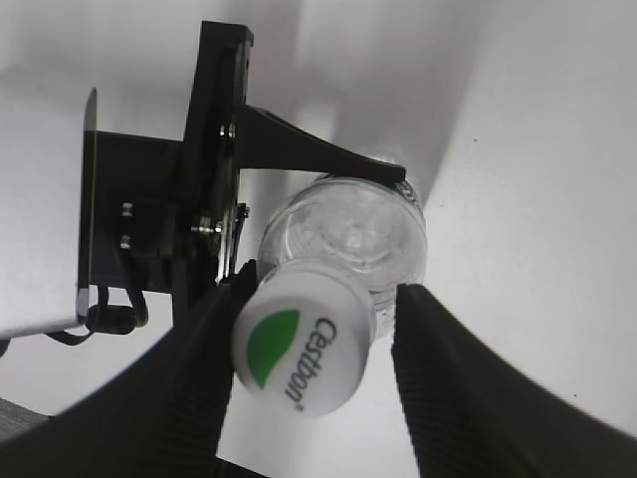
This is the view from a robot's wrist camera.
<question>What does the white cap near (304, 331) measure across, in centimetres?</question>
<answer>Probably around 2.8cm.</answer>
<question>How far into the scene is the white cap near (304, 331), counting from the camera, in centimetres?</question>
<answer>The depth is 10.0cm.</answer>
